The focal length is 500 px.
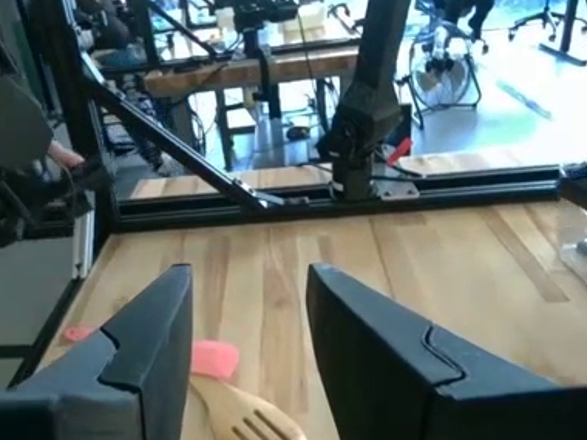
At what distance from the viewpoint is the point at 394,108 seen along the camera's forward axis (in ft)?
2.148

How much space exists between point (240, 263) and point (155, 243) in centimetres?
13.9

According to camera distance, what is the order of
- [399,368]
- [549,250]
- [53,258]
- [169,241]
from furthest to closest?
[53,258] → [169,241] → [549,250] → [399,368]

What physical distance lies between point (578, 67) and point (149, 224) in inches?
165.54

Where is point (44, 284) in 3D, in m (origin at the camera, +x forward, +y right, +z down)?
(2.035, -1.073, 0.282)

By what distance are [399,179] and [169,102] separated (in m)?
1.170

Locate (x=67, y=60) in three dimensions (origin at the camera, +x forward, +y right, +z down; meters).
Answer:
(0.586, -0.282, -0.199)

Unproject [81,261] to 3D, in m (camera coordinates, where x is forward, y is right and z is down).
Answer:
(0.631, -0.280, 0.055)

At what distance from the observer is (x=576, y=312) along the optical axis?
0.531 metres

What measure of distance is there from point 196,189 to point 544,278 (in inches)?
19.39

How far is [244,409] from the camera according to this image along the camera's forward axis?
433 mm

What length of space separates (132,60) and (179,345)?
1820 millimetres

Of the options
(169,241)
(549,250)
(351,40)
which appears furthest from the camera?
(351,40)

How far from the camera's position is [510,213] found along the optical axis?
0.698 meters

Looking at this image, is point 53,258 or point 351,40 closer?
point 351,40

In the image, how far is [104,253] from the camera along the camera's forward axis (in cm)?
67.2

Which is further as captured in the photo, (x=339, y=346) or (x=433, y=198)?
(x=433, y=198)

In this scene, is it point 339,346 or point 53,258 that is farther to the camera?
point 53,258

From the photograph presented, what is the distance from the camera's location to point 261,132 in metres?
2.824

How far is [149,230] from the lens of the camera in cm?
72.1

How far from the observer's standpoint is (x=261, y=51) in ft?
5.269

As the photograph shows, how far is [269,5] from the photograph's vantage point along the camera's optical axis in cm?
169.5

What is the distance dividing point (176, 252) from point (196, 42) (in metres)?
1.296
